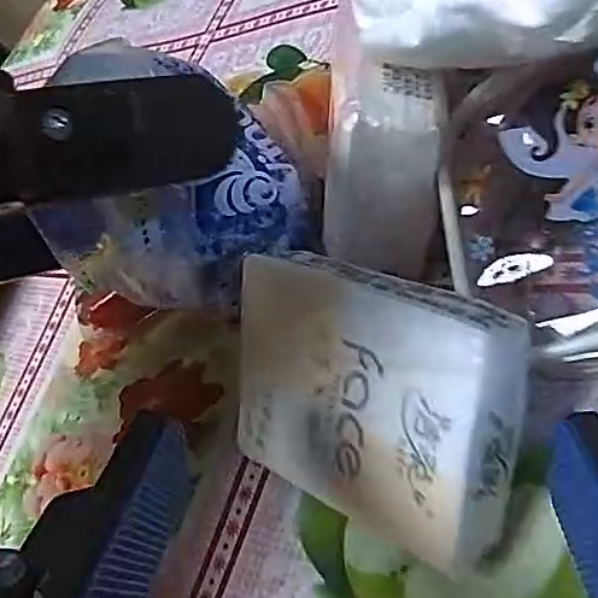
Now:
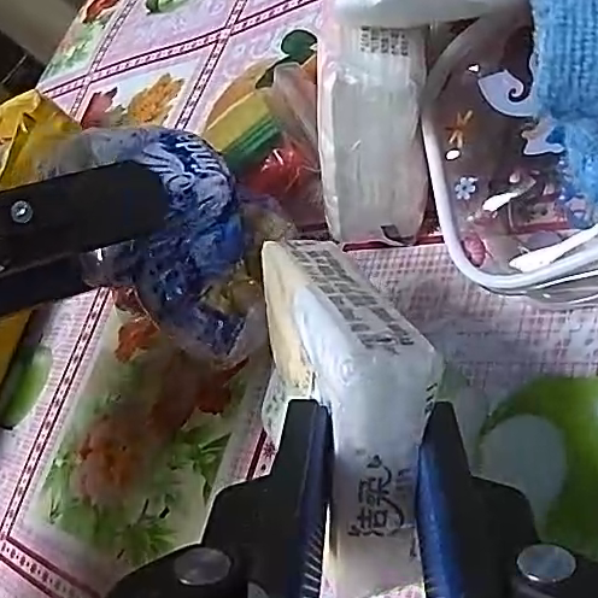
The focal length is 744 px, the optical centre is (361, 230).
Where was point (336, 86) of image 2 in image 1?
[357, 126]
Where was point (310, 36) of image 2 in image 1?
[299, 54]
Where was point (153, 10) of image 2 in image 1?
[129, 5]
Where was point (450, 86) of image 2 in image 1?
[468, 135]
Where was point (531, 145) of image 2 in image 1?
[554, 209]
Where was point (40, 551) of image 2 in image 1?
out of view
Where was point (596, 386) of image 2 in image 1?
out of view
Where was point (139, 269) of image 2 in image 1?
moved
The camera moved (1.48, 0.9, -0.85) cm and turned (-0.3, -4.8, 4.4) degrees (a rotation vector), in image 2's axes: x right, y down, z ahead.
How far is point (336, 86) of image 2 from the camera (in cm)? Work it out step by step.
Match in image 1: (357, 126)
Lens distortion: small
With the camera's turn undone = (357, 126) rotated by (0.3, 4.8, -4.4) degrees = (411, 120)
Disparity in x = 411 − 336 = 75 px
Pixels from centre = 411 − 361 = 50 px
Depth = (focal length × move right − pixels from centre × move ahead) / disparity = (744 × 1.48 − 50 × (-0.85)) / 75 = (1101.12 − (-42.5)) / 75 = 1143.62 / 75 = 15.2 cm
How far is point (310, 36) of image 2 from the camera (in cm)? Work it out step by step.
Match in image 1: (299, 54)
Lens distortion: small
With the camera's turn undone = (299, 54) rotated by (0.3, 4.8, -4.4) degrees = (348, 54)
Disparity in x = 348 − 310 = 38 px
Pixels from centre = 348 − 361 = -13 px
Depth = (focal length × move right − pixels from centre × move ahead) / disparity = (744 × 1.48 − (-13) × (-0.85)) / 38 = (1101.12 − 11.05) / 38 = 1090.07 / 38 = 28.7 cm
